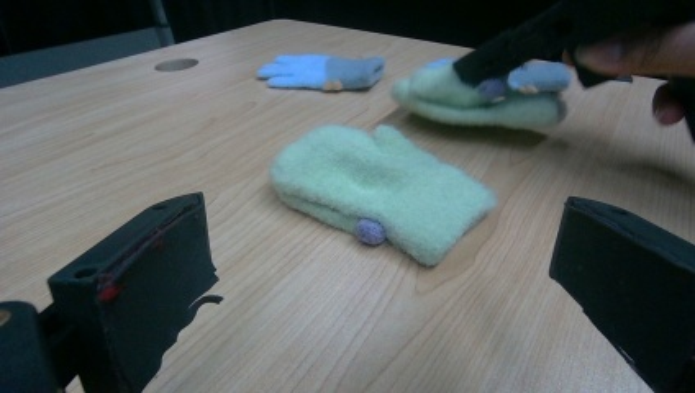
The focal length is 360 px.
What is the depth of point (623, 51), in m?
0.173
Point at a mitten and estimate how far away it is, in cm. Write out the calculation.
Location: (381, 192)
Edges: (292, 144), (471, 229)
Apparent size = sqrt((471 - 292)^2 + (229 - 144)^2) = 198 px
Actual size ≈ 10.7 cm
Depth = focal length * actual size / apparent size = 360 * 10.7 / 198 = 19.5 cm
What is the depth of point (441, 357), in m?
0.133
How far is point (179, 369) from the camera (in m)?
0.130
